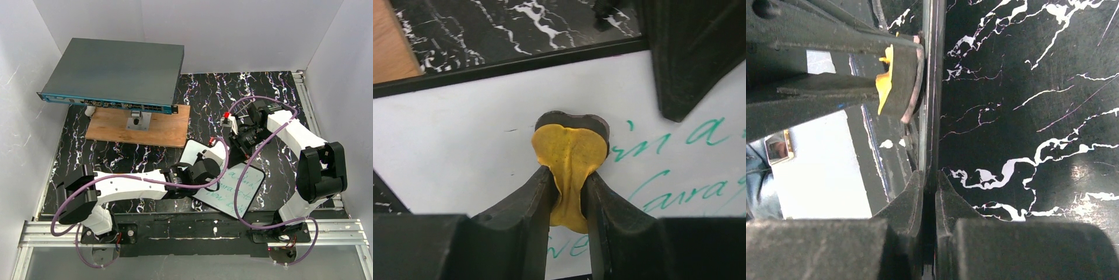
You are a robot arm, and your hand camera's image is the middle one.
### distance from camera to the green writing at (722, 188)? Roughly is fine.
It's about 0.17 meters away.

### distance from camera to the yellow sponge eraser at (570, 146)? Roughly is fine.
It's about 0.11 meters away.

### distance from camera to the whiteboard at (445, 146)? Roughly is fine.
It's about 0.14 meters away.

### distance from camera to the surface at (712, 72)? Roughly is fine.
It's about 0.11 meters away.

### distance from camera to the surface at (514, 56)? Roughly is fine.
It's about 0.29 meters away.

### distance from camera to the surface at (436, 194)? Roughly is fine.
It's about 0.16 meters away.

